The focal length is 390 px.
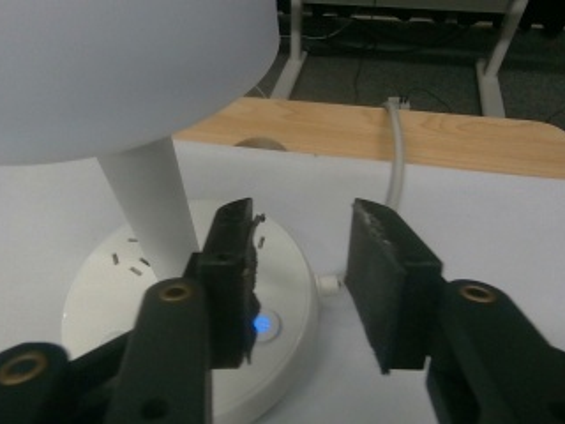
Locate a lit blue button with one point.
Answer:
(263, 325)

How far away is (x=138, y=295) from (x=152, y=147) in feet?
0.303

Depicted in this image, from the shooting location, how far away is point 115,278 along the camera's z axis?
181mm

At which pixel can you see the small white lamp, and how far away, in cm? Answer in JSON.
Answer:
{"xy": [156, 223], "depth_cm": 12.9}

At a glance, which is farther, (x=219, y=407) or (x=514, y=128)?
(x=514, y=128)

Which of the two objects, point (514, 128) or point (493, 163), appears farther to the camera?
point (514, 128)

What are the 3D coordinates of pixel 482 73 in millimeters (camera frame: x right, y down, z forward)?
(831, -577, 1627)

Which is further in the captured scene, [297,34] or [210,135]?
[297,34]

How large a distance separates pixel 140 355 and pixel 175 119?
4.1 cm

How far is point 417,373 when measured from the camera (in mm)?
180

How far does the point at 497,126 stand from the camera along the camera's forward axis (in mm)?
341

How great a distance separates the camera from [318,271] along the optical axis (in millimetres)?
221

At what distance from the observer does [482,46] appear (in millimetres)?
1791

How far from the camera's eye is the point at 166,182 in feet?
0.394

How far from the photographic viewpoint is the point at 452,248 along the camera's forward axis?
0.753ft

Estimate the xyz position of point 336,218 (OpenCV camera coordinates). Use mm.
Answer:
(34, 4, 246)

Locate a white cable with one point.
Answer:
(396, 151)

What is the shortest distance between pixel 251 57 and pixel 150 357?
0.196 ft

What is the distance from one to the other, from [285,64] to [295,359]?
1691mm

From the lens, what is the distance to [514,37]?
1.853m
